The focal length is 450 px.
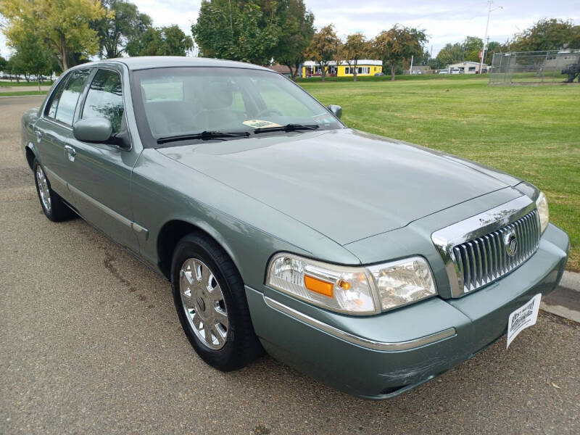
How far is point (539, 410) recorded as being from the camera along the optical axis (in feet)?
6.93

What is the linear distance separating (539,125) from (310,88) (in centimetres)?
2882

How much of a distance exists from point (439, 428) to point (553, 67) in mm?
32106

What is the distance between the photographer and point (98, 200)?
10.5ft

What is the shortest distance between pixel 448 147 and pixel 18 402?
7581mm

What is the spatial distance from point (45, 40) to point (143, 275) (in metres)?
47.3

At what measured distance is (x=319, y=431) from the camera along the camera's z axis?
2.01m

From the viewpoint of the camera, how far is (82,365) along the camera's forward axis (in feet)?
8.09

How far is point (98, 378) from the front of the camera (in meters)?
2.36

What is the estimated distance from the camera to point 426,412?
211 centimetres

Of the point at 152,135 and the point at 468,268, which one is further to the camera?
the point at 152,135

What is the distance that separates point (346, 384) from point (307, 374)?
0.64 ft

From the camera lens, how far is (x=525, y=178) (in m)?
5.77

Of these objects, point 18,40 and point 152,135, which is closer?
point 152,135

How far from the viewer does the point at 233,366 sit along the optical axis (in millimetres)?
2270

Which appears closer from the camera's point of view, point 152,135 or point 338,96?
point 152,135

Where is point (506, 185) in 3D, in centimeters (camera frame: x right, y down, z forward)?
(118, -18, 246)

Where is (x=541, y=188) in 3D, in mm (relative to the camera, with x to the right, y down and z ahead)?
(2989, -349, 5348)

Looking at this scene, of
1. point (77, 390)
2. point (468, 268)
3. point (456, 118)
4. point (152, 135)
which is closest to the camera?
point (468, 268)

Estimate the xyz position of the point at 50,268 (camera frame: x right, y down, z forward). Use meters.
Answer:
(-1.98, 0.42, 3.71)

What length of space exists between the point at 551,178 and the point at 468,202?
4.43 meters

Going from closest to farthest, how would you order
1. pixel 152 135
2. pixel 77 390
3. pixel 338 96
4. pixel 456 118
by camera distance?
pixel 77 390
pixel 152 135
pixel 456 118
pixel 338 96

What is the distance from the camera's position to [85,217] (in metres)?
3.64
